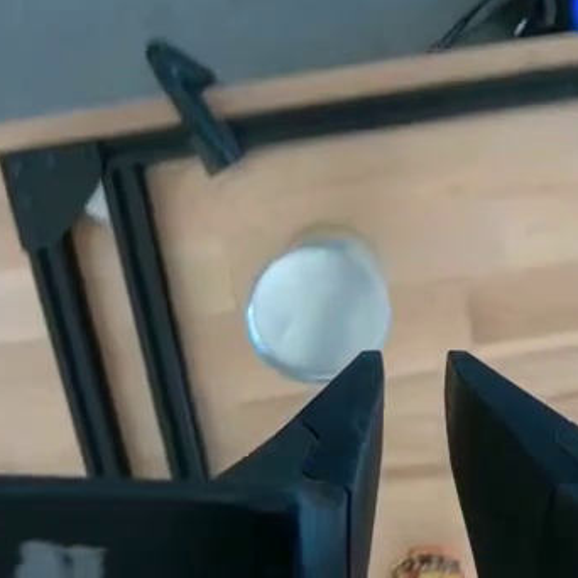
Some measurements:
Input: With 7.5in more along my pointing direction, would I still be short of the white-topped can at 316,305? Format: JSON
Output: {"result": false}
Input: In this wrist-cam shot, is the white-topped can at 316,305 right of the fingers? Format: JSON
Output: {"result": false}
